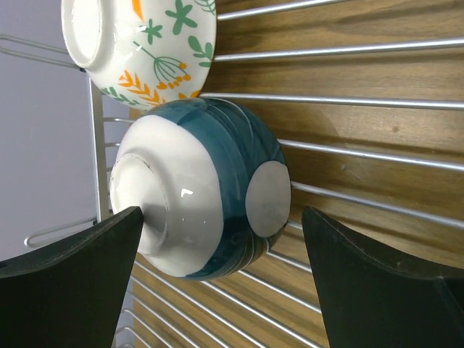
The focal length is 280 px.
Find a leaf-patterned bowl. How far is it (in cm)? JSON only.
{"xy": [146, 51], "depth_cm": 16.2}
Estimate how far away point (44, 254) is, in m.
0.085
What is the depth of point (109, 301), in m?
0.111
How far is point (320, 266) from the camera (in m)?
0.121
